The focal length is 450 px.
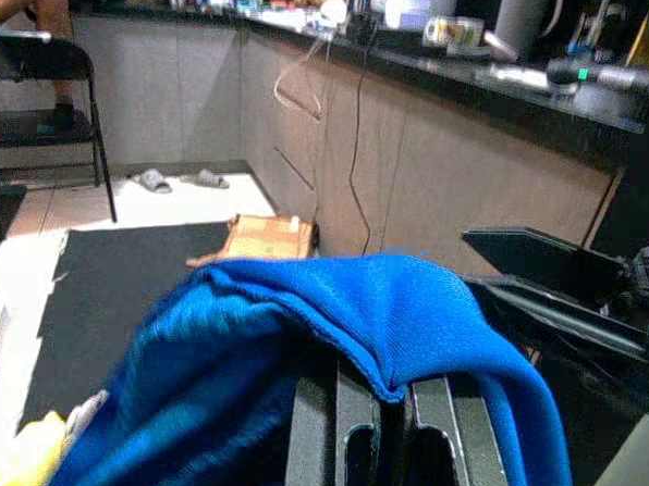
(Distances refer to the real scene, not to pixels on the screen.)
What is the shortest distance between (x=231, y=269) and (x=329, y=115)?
3.993 ft

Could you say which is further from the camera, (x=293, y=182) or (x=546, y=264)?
(x=293, y=182)

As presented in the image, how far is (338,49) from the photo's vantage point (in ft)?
3.809

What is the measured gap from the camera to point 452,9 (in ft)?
4.446

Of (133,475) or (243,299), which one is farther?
(133,475)

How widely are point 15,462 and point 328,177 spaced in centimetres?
102.7

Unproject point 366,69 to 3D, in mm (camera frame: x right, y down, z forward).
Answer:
(101, -421, 1065)

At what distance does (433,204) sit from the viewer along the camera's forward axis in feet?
2.922

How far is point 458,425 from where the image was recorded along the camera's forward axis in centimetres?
7.0

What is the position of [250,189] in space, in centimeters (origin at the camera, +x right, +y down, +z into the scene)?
(-31.9, -23.1, 191.6)

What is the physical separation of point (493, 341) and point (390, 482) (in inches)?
1.17

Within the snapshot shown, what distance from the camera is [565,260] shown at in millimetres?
247

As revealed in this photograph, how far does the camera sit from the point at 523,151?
67.9cm

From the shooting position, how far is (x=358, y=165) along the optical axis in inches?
44.99

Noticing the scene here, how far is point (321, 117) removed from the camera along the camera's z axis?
130.6cm

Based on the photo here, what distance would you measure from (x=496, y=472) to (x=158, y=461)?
83 mm

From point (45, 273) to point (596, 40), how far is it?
156.8 cm

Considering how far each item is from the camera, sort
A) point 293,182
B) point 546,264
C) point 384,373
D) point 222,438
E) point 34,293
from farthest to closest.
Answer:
1. point 293,182
2. point 34,293
3. point 546,264
4. point 222,438
5. point 384,373

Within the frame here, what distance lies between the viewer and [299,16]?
1.627m

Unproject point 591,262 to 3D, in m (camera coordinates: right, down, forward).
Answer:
(0.142, 0.010, 0.236)

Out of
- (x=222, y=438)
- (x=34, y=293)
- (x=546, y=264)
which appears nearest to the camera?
(x=222, y=438)

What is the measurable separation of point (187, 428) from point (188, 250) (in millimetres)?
1448

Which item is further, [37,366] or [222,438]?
[37,366]
